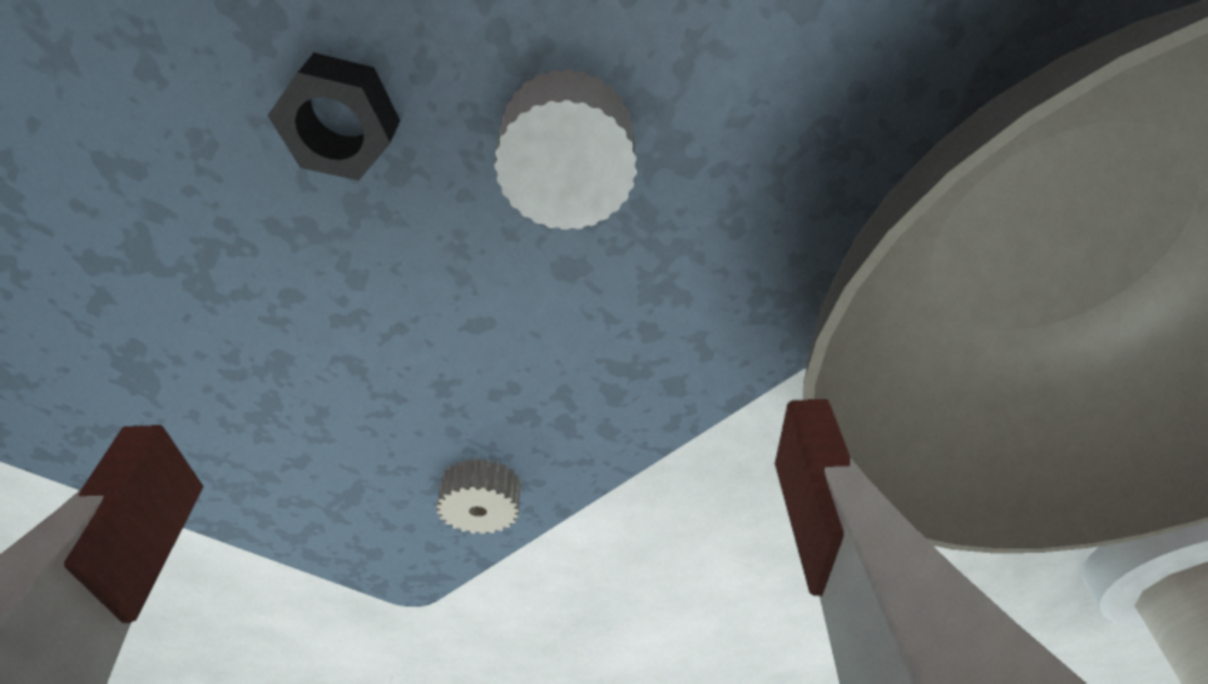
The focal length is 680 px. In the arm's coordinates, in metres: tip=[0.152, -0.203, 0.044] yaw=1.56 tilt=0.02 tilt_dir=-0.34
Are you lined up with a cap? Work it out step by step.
Cap: at (566, 150)
Going straight down, the gripper lands at: (522, 165)
Offset right in the image ≈ 0.012 m
Offset up in the image ≈ 0.004 m
Image right, in the arm's axes = (cos(yaw), sin(yaw)) = (cos(1.56), sin(1.56)) = (0.011, 1.000)
Image up, in the arm's axes = (-sin(yaw), cos(yaw)) = (-1.000, 0.011)
Move = offset right × image right + offset up × image up = 0.012 × (0.011, 1.000) + 0.004 × (-1.000, 0.011) = (-0.004, 0.012) m
New position = tip + move = (0.152, -0.203) + (-0.004, 0.012) = (0.148, -0.191) m
Distance to move = √((-0.004)² + 0.012²) = 0.013 m
Lined up (within 0.02 m)? 0.013 < 0.02, so yes
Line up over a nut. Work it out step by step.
Nut: at (322, 140)
Going straight down, the gripper lands at: (522, 165)
Offset right in the image ≈ -0.053 m
Offset up in the image ≈ 0.002 m
Image right, in the arm's axes = (cos(yaw), sin(yaw)) = (cos(1.56), sin(1.56)) = (0.011, 1.000)
Image up, in the arm's axes = (-sin(yaw), cos(yaw)) = (-1.000, 0.011)
Move = offset right × image right + offset up × image up = -0.053 × (0.011, 1.000) + 0.002 × (-1.000, 0.011) = (-0.003, -0.053) m
New position = tip + move = (0.152, -0.203) + (-0.003, -0.053) = (0.149, -0.256) m
Distance to move = √((-0.003)² + (-0.053)²) = 0.053 m
Lined up before the move (within 0.02 m)? 0.053 ≥ 0.02, so no
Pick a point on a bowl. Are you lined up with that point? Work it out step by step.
Bowl: at (1040, 309)
Going straight down, the gripper lands at: (522, 165)
Offset right in the image ≈ 0.166 m
Offset up in the image ≈ -0.067 m
Image right, in the arm's axes = (cos(yaw), sin(yaw)) = (cos(1.56), sin(1.56)) = (0.011, 1.000)
Image up, in the arm's axes = (-sin(yaw), cos(yaw)) = (-1.000, 0.011)
Move = offset right × image right + offset up × image up = 0.166 × (0.011, 1.000) + (-0.067) × (-1.000, 0.011) = (0.069, 0.165) m
New position = tip + move = (0.152, -0.203) + (0.069, 0.165) = (0.221, -0.038) m
Distance to move = √(0.069² + 0.165²) = 0.179 m
Lined up (within 0.02 m)? 0.179 ≥ 0.02, so no
